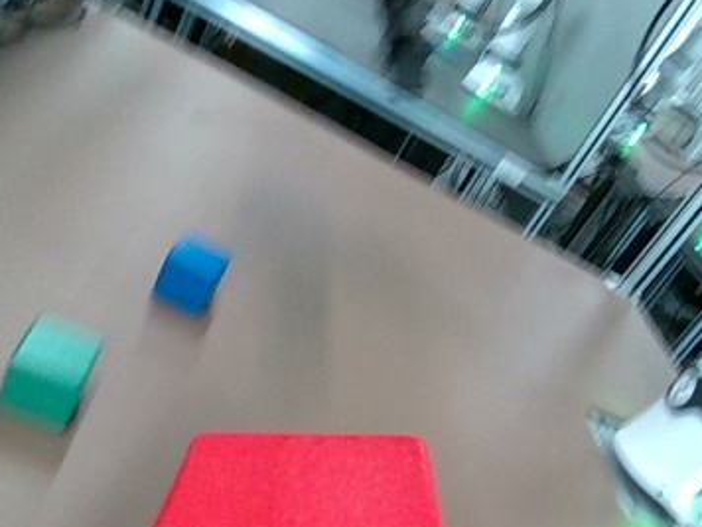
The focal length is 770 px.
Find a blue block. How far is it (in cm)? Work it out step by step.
Location: (196, 265)
Opposite edges: (175, 307), (207, 239)
Apparent span = √((207 - 175)² + (307 - 239)²) = 75 px
True span ≈ 7.1 cm
Distance from the camera = focal length · true span / apparent span = 770 · 7.1 / 75 = 72.9 cm
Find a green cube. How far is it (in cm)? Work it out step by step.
Location: (56, 356)
Opposite edges: (28, 422), (68, 323)
Apparent span = √((68 - 28)² + (422 - 323)²) = 107 px
True span ≈ 7.4 cm
Distance from the camera = focal length · true span / apparent span = 770 · 7.4 / 107 = 53.3 cm
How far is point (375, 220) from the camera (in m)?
1.196
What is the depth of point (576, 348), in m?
1.190
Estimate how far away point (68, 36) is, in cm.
117.8
